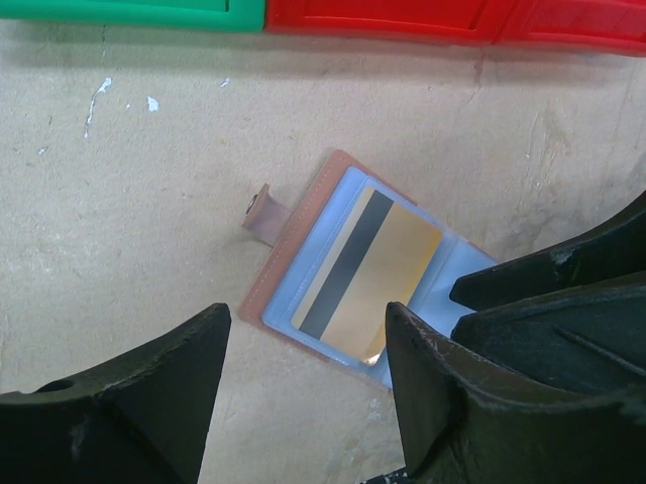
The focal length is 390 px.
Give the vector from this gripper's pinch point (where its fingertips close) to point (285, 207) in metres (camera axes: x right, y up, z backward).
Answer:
(-0.015, 0.045, -0.062)

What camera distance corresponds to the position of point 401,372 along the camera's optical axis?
0.382 ft

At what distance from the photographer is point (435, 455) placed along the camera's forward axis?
82mm

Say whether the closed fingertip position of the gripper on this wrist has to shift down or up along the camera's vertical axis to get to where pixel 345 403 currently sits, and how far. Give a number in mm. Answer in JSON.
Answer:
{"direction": "down", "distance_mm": 67}

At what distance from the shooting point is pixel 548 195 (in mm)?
258

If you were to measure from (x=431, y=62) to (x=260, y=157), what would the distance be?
0.116 meters

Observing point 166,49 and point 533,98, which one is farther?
point 533,98

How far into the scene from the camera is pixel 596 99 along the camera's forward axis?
0.868 feet

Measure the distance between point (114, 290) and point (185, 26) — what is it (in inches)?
4.96

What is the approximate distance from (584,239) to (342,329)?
0.126m

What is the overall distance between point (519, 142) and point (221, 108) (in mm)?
183

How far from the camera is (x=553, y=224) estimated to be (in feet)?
0.857

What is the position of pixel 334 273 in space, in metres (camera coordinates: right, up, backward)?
(0.003, -0.015, -0.209)

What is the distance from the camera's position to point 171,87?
19.0cm

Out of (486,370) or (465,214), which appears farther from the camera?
(465,214)

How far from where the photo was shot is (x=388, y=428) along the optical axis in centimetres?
23.7

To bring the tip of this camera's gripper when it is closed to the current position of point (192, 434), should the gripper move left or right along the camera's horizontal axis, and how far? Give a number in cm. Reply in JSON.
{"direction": "left", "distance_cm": 2.8}

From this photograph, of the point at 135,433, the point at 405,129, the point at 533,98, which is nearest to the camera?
the point at 135,433

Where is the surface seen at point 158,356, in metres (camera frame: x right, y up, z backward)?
(-0.039, -0.026, -0.090)

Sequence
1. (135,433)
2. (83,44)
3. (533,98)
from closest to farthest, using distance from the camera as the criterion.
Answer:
(135,433), (83,44), (533,98)

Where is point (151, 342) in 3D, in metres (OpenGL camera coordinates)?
(-0.045, -0.025, -0.100)

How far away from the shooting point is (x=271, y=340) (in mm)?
212

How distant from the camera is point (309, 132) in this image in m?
0.211

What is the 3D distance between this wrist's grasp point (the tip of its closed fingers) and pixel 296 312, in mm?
59

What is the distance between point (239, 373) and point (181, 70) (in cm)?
15.8

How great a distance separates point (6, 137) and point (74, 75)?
0.041 m

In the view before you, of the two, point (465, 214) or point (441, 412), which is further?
point (465, 214)
